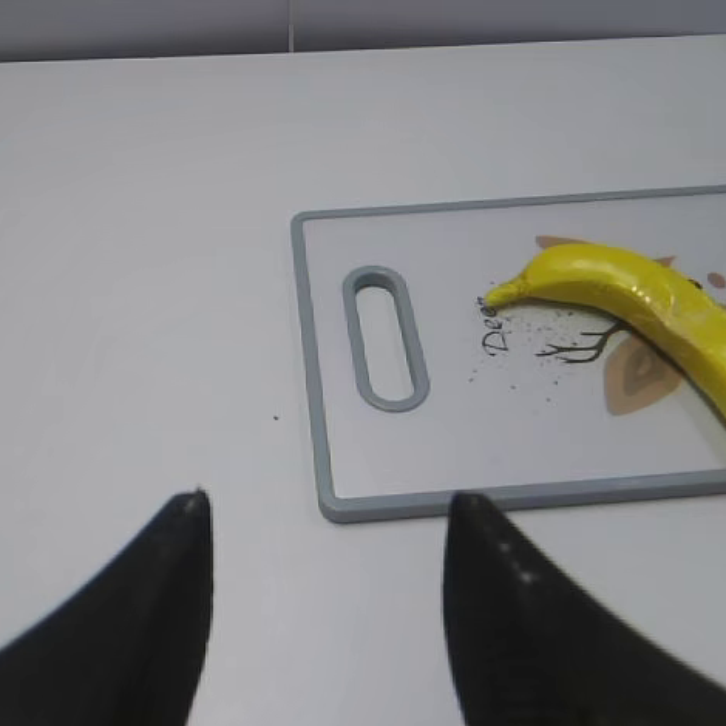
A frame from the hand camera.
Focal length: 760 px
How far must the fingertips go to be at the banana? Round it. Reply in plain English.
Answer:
From the fingertips, the distance to the banana comes to 36 centimeters.
